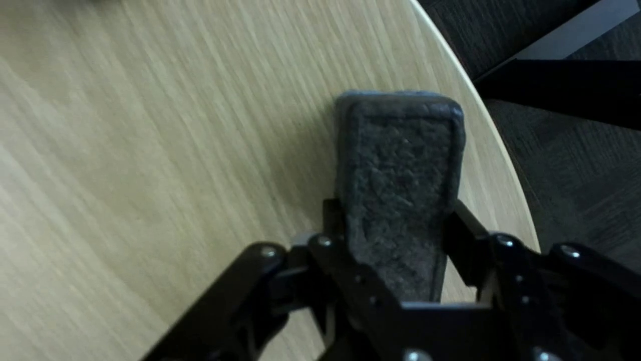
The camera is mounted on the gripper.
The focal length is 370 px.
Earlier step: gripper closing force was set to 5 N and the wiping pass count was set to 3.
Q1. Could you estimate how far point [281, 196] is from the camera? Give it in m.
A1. Around 0.177 metres

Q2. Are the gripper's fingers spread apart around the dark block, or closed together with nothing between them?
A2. spread apart around it

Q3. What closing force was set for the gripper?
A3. 5 N

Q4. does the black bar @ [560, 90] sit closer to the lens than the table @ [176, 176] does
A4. Nope

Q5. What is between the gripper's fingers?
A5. A dark grey, rectangular block with a felt-like face is between the fingers.

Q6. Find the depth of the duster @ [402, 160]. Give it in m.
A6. Around 0.144 metres

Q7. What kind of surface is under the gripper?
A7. a light wood-grain tabletop

